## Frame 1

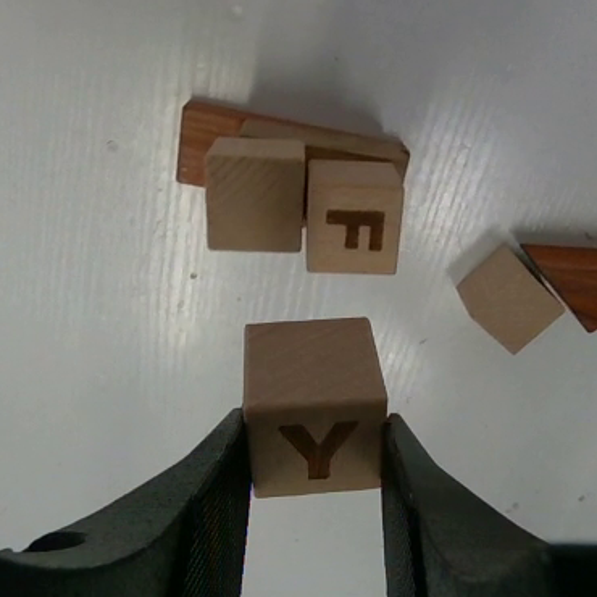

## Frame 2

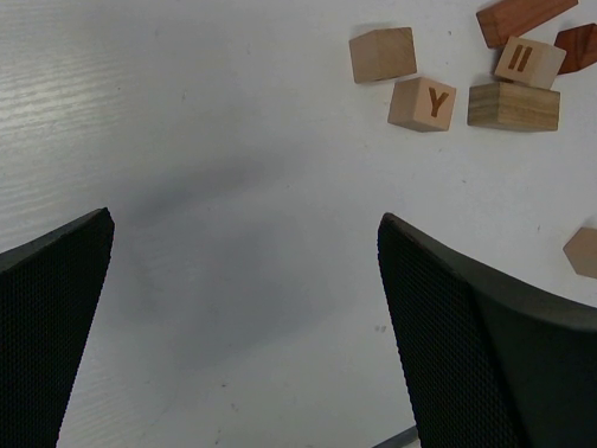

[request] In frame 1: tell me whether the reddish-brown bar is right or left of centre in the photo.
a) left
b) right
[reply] a) left
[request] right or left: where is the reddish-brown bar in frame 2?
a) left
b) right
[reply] b) right
